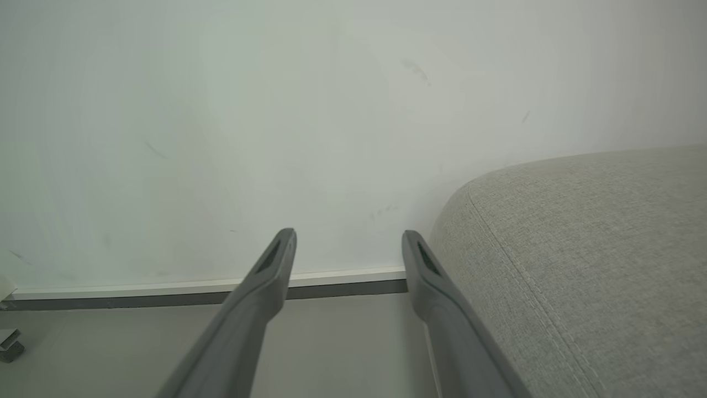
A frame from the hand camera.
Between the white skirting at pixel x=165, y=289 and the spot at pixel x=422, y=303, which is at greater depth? I think the white skirting at pixel x=165, y=289.
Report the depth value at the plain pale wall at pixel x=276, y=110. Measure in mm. Depth: 396mm.
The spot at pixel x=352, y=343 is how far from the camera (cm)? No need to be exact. The camera is 50cm from the spot at pixel x=352, y=343.
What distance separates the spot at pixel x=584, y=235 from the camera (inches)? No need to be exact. Roughly 7in.
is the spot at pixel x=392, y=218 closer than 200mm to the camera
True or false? False.
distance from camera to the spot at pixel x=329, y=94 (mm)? Close to 382mm.
